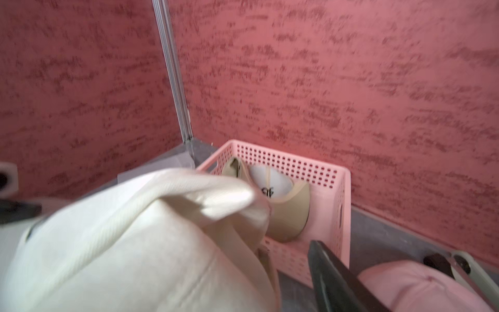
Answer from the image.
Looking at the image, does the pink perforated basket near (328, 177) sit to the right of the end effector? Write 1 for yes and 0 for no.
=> 1
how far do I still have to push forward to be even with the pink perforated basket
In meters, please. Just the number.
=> 0.316
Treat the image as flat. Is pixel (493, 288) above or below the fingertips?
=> below
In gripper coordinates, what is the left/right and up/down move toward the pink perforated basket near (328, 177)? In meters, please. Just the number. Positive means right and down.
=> (0.208, 0.166)
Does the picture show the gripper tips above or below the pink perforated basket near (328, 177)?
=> below
